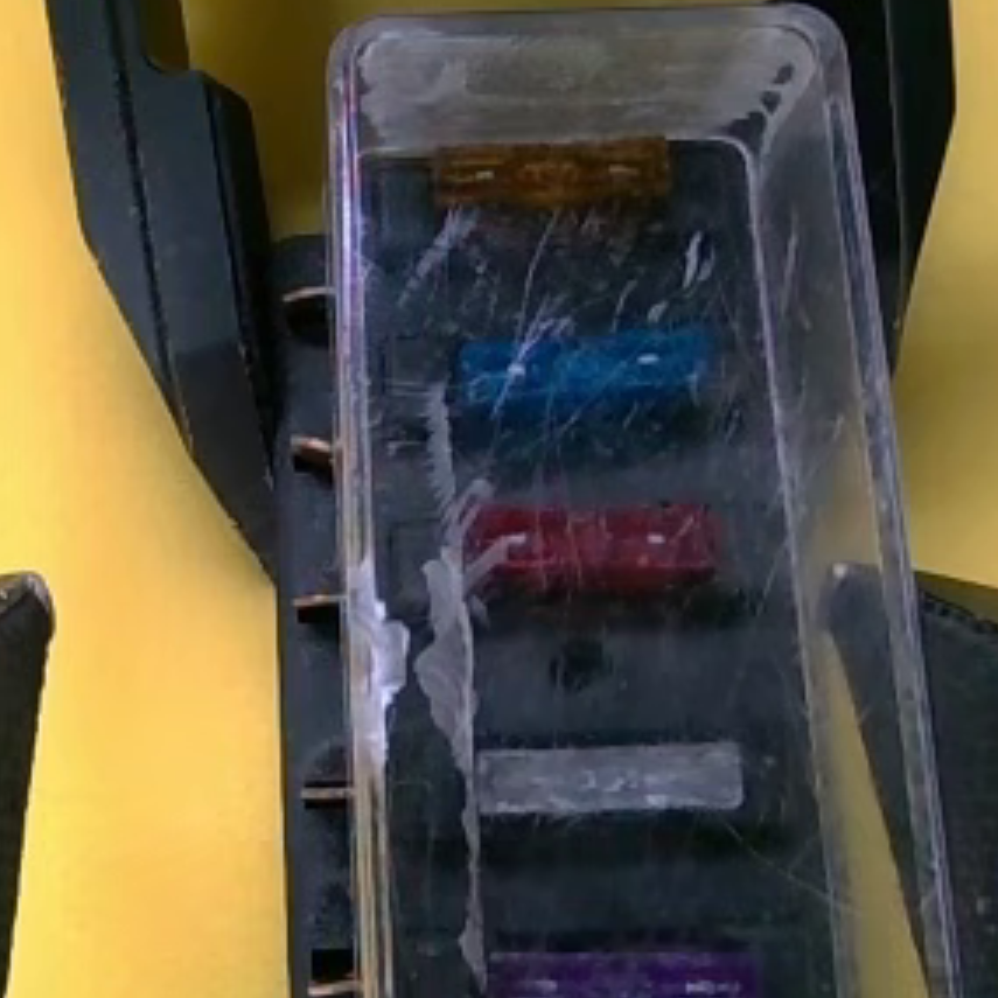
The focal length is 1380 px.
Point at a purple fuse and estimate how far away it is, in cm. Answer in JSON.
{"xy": [674, 985], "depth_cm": 10.6}
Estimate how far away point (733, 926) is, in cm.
10.6
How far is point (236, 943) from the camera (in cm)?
13.2
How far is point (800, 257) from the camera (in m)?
0.115
